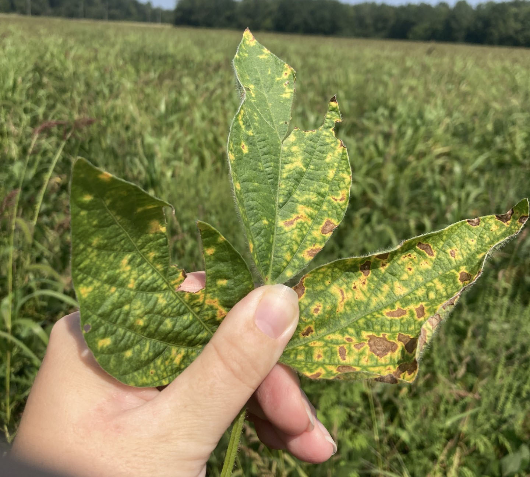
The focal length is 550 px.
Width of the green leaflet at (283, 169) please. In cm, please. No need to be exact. About 4 centimetres, judging by the image.
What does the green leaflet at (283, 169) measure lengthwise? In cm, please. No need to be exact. Around 8 centimetres, longest side.
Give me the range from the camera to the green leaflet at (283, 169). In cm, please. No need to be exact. Maybe 18 centimetres.
